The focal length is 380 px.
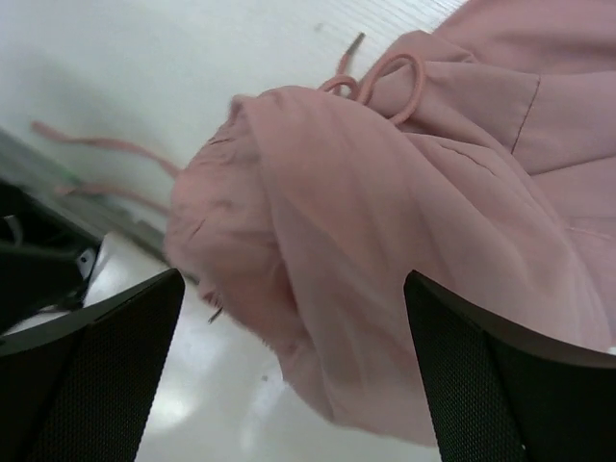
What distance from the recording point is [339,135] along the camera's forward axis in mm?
165

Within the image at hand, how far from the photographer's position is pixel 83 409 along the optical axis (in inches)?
3.38

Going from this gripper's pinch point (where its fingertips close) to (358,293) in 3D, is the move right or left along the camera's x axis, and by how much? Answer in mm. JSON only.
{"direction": "right", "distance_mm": 29}

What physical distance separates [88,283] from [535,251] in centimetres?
37.9

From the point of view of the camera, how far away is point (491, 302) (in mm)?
161

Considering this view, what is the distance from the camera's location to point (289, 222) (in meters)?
0.164

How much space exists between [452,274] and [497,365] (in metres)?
0.088

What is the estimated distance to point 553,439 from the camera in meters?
0.064

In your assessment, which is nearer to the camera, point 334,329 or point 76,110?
point 334,329

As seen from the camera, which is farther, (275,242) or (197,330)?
(197,330)

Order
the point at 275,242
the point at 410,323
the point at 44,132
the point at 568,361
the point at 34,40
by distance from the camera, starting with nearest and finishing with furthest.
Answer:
the point at 568,361 < the point at 410,323 < the point at 275,242 < the point at 34,40 < the point at 44,132

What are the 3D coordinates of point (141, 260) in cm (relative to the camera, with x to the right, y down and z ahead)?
(-15.2, 2.1, 34.1)

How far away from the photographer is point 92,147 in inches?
12.39

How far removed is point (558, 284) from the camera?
0.545 feet

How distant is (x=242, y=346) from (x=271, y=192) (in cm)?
22.6

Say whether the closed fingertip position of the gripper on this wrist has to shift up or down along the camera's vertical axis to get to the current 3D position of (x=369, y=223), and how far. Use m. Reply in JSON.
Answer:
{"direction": "up", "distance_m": 0.022}

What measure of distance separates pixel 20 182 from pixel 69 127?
8.9cm

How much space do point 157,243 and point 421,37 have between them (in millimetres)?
262

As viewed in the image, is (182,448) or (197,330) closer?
(197,330)

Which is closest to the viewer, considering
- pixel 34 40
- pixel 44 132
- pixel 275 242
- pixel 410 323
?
pixel 410 323

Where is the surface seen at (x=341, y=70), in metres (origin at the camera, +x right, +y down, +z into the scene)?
(0.021, -0.108, 0.243)

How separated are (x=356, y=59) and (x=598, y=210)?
165mm

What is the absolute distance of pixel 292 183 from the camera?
160 mm

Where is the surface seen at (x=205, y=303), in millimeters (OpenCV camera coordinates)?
(-93, 60, 339)

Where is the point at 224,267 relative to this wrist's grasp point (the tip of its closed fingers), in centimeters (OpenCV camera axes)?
(-3.3, -0.2, 3.0)

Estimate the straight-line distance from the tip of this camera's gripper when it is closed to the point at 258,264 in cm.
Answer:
3.7

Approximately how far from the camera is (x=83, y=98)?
0.299m
